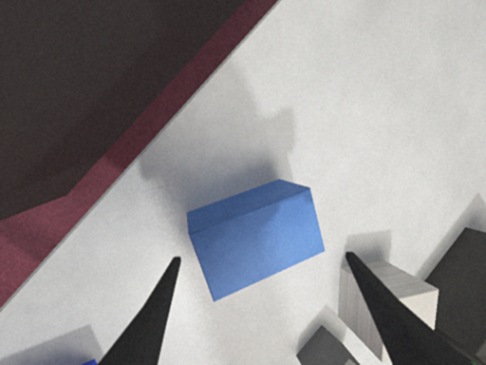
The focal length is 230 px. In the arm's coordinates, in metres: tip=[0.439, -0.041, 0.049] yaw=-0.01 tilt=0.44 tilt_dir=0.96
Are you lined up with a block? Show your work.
Block: pixel (254, 235)
Going straight down, the gripper lands at: (251, 241)
Gap right in the image ≈ 0.003 m
Gap up in the image ≈ 0.004 m
Image right, in the arm's axes = (cos(yaw), sin(yaw)) = (cos(-0.01), sin(-0.01)) = (1.000, -0.010)
Image up, in the arm's axes = (-sin(yaw), cos(yaw)) = (0.010, 1.000)
Move = gap right × image right + gap up × image up = 0.003 × (1.000, -0.010) + 0.004 × (0.010, 1.000) = (0.003, 0.004) m
New position = tip + move = (0.439, -0.041) + (0.003, 0.004) = (0.442, -0.037) m
Length of the move = √(0.003² + 0.004²) = 0.005 m
Lined up (within 0.02 m)? 0.005 < 0.02, so yes
